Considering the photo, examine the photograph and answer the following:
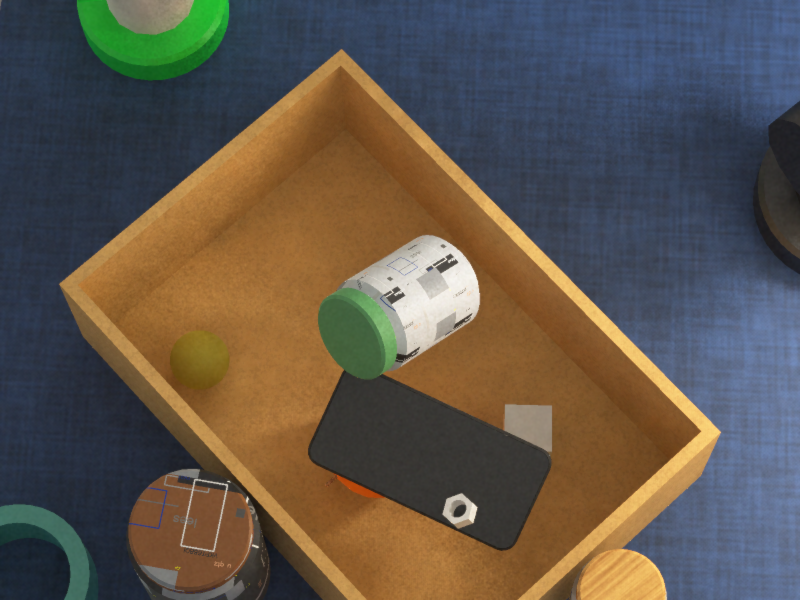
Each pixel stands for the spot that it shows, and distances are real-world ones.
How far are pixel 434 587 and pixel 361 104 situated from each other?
34.8 centimetres

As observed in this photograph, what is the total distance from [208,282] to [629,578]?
1.318ft

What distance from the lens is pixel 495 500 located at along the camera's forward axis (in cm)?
160.1

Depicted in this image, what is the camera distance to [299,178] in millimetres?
1761

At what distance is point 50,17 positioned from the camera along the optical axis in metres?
1.808

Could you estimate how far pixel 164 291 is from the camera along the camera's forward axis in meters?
1.734

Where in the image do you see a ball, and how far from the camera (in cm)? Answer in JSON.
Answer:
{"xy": [199, 359], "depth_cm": 167.4}

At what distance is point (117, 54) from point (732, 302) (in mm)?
493

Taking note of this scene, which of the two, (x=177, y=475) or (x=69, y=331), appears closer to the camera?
(x=177, y=475)

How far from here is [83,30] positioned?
1.793m

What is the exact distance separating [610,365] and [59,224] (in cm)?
42.8

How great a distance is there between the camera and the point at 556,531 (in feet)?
5.495

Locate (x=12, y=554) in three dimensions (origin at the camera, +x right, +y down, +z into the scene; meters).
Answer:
(-0.276, 0.181, 1.676)

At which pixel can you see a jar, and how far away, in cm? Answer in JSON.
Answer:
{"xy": [399, 307], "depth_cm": 156.6}

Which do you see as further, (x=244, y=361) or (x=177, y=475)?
(x=244, y=361)

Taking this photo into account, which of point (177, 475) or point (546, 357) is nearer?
point (177, 475)

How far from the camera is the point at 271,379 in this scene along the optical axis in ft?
5.617

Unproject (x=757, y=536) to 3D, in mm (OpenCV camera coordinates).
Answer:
(254, 168, 1675)

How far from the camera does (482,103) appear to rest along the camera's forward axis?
1782 millimetres
